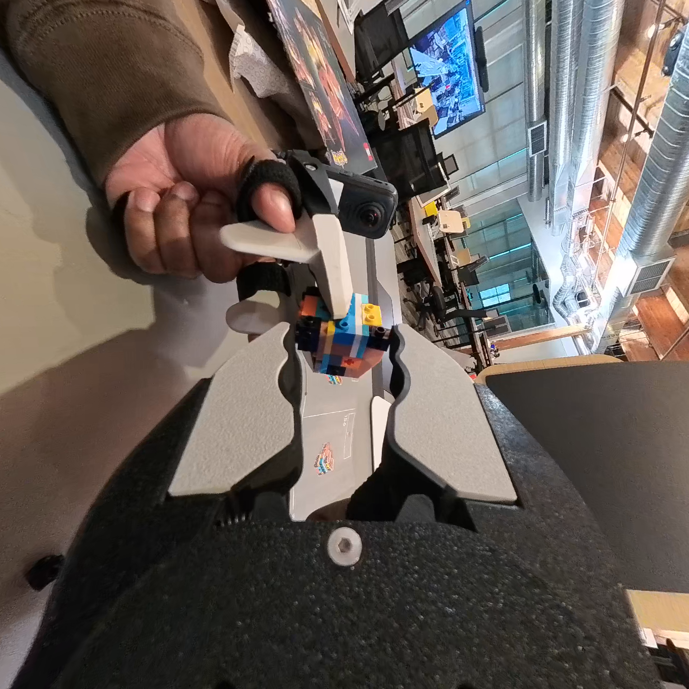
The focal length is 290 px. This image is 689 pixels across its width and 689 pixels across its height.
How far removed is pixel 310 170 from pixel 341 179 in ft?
0.26

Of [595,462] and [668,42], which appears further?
[668,42]

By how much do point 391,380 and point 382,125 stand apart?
8.052ft

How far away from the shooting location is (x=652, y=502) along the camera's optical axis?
37.8cm

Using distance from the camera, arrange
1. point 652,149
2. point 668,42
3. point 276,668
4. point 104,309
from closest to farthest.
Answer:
point 276,668, point 104,309, point 652,149, point 668,42

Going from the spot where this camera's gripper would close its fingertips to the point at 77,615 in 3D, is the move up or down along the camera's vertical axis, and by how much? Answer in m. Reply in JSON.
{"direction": "down", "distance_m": 0.050}

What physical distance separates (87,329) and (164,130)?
12.4 cm

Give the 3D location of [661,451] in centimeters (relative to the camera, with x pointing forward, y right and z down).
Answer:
(40.1, 43.9, 14.9)

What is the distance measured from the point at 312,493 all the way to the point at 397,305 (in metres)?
0.53

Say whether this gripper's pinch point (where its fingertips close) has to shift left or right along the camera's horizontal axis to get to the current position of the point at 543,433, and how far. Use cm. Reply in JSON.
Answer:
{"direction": "right", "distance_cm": 30.5}

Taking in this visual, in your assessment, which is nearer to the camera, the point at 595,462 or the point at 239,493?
the point at 239,493

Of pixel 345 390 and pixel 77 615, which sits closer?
pixel 77 615

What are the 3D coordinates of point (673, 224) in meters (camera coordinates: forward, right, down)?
(2.910, 3.307, -1.212)

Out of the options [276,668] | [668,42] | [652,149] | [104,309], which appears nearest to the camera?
[276,668]

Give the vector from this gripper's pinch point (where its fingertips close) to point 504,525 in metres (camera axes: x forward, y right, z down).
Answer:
(-0.087, 0.032, 0.044)

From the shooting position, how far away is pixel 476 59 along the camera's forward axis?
4226mm

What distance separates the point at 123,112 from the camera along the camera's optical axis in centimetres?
16.1

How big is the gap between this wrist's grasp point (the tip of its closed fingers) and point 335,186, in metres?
0.14

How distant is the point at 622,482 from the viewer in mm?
394

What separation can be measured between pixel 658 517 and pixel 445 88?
606.0 cm

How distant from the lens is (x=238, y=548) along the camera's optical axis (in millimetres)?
49

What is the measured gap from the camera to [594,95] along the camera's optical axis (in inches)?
144.93

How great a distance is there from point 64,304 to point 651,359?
6.80 m

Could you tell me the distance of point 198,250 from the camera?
0.557 feet

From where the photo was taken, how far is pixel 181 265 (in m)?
0.17

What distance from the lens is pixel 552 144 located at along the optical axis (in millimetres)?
4806

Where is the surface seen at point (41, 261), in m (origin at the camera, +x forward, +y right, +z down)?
(0.156, -0.163, -0.045)
